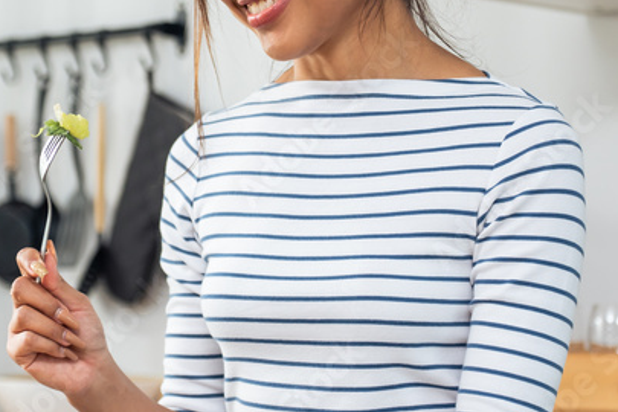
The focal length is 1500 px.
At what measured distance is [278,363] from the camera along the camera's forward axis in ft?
3.95

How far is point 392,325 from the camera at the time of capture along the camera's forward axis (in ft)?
3.81

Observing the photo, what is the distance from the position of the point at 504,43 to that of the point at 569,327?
1.30 meters

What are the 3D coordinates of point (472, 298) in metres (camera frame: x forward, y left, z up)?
(1.16, -0.12, -0.07)

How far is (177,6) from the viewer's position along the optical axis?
2705mm

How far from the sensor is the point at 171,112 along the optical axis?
104 inches

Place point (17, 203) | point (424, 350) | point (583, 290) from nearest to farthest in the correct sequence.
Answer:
point (424, 350) < point (583, 290) < point (17, 203)

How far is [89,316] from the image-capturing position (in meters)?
1.10

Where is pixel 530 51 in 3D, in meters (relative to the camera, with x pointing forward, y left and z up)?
(2.36, -0.34, 0.24)

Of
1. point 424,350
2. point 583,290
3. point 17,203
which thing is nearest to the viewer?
point 424,350

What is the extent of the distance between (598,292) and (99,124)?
100 centimetres

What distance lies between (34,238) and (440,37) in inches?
64.9

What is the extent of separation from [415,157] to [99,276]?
1.58 metres

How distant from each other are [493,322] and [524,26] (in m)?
1.33

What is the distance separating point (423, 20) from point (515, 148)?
0.19 meters

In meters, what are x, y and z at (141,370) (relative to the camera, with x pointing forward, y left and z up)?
(2.67, 0.30, -0.29)

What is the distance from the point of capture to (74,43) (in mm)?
2819

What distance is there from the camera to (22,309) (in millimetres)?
1053

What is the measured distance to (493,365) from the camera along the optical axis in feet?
3.61

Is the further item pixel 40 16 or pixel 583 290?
pixel 40 16

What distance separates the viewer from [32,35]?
2.93m

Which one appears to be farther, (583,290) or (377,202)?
(583,290)

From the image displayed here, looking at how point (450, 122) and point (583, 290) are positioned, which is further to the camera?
point (583, 290)
